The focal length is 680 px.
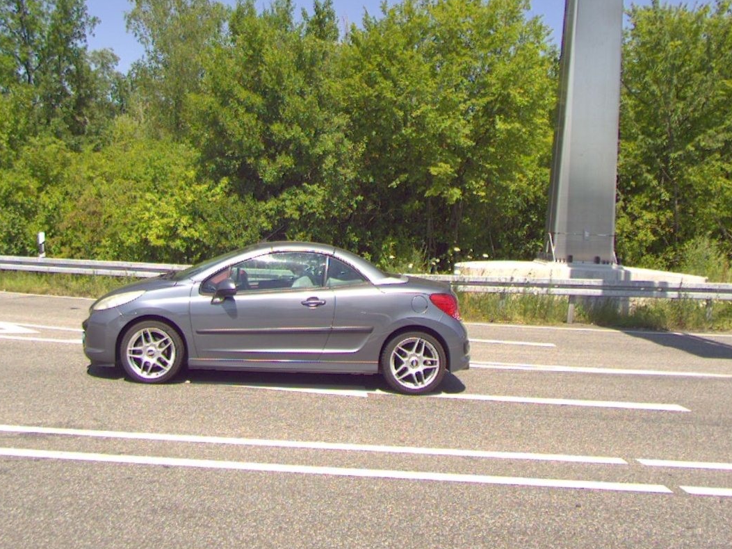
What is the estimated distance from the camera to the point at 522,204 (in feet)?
84.7

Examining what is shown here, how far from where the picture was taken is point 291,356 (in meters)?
6.54

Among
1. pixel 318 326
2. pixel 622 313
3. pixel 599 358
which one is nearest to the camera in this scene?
pixel 318 326

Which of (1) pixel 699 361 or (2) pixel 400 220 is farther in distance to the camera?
(2) pixel 400 220

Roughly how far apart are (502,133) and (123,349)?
12023mm

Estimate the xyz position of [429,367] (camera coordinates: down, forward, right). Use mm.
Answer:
(860, 6793, 584)

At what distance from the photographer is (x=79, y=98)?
23.9 m

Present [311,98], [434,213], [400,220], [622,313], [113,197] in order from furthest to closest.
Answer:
[434,213], [400,220], [113,197], [311,98], [622,313]

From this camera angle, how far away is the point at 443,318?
22.3 feet

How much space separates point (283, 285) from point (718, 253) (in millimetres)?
16517

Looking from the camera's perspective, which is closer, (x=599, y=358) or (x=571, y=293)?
(x=599, y=358)

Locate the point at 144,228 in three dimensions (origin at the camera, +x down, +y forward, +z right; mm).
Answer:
(-1060, 16287, -5457)

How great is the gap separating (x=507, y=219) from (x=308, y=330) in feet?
54.4

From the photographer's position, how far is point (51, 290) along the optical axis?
14793mm

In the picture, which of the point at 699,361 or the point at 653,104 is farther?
the point at 653,104

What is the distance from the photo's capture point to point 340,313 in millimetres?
6598

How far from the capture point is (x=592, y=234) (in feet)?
53.0

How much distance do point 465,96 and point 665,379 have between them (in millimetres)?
10369

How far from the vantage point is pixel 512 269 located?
15.5 metres

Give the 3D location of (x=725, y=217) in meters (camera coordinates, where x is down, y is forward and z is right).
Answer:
(-1.78, 23.71, 11.42)

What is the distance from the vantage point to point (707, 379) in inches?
329

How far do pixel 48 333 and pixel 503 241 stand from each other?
45.8 ft

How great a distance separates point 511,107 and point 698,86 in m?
4.96
